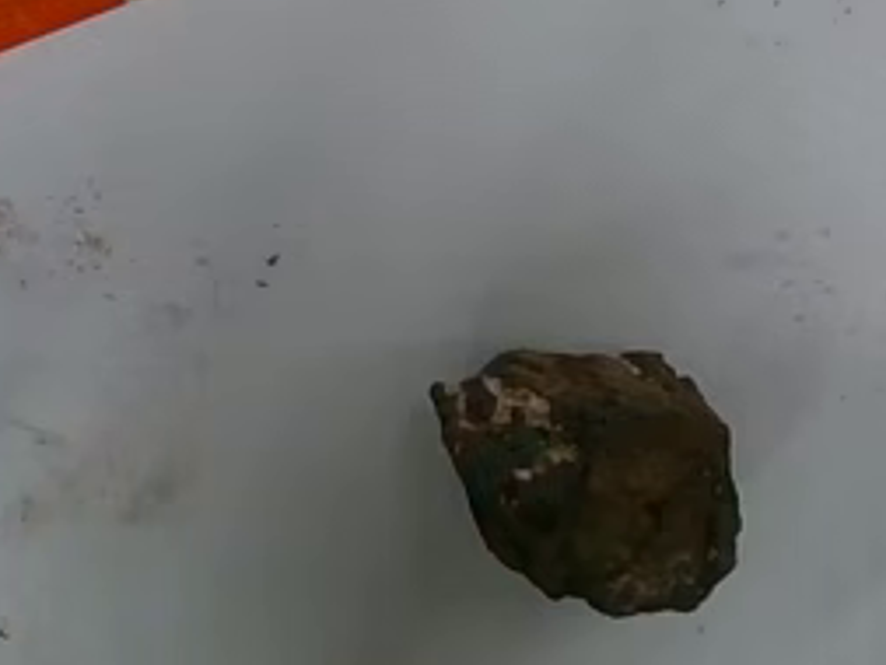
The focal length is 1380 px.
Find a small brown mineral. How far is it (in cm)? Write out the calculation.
Location: (593, 456)
Endpoints: (464, 483), (733, 483)
Size in the image = 733 - 464 = 269 px
Actual size ~ 2.1 cm
Depth = focal length * actual size / size in the image = 1380 * 2.1 / 269 = 10.8 cm
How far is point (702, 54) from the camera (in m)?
0.106
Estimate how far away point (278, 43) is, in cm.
10.6
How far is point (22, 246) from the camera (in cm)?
11.3
